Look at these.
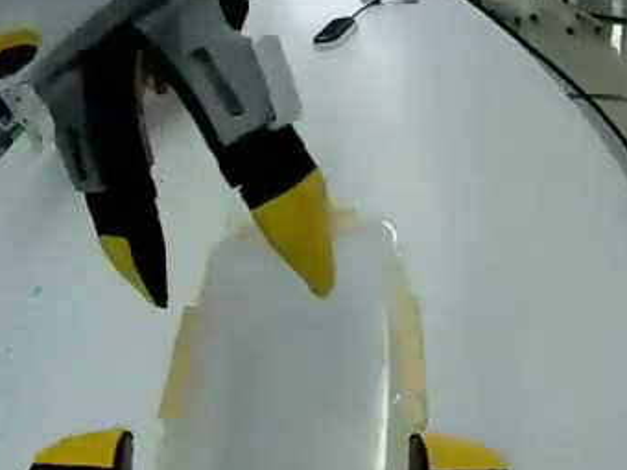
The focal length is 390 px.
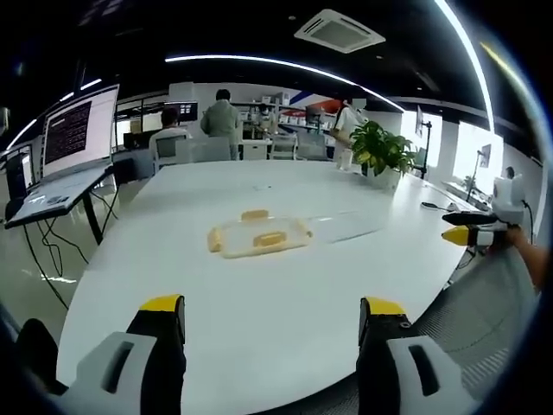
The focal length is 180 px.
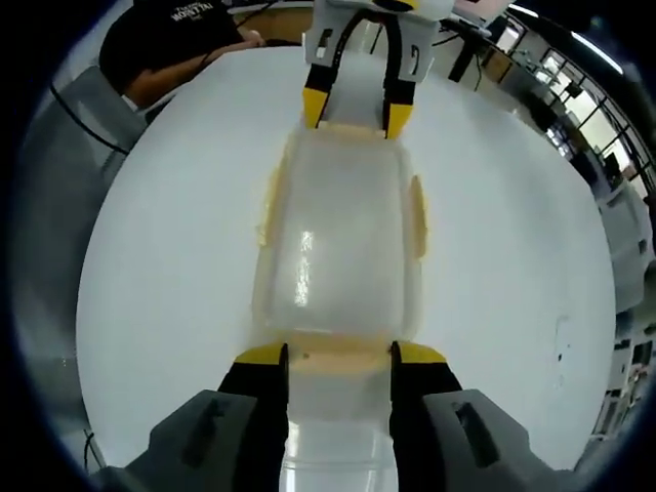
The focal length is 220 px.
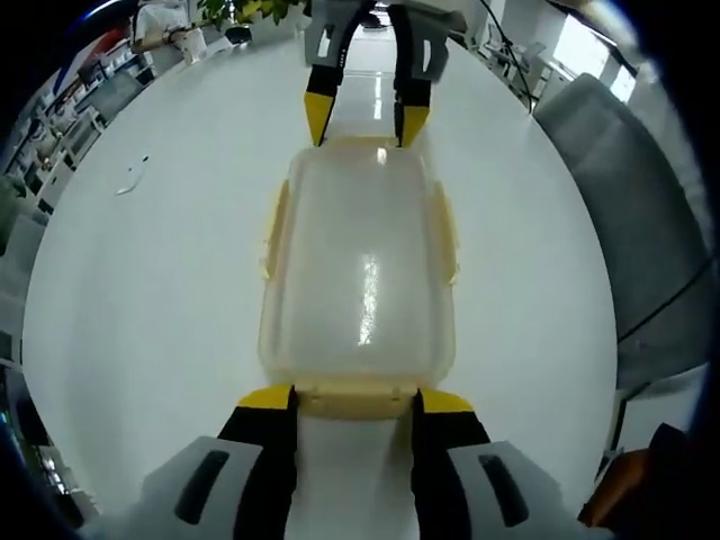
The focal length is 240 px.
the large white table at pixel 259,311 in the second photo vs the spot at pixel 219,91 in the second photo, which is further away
the spot at pixel 219,91 in the second photo
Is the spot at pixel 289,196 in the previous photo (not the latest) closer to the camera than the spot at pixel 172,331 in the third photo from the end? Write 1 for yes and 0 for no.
0
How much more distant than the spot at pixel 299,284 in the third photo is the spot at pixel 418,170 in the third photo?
around 6 centimeters
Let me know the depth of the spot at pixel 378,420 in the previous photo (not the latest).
around 12 centimeters
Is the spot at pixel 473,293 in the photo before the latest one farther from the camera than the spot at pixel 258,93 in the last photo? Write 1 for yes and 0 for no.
0
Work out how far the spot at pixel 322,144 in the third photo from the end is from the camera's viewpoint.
around 269 centimeters
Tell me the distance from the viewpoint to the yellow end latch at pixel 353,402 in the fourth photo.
around 11 centimeters
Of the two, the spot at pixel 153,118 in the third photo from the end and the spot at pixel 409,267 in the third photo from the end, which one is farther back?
the spot at pixel 153,118 in the third photo from the end
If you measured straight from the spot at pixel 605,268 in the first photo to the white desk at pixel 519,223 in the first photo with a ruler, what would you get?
around 8 centimeters
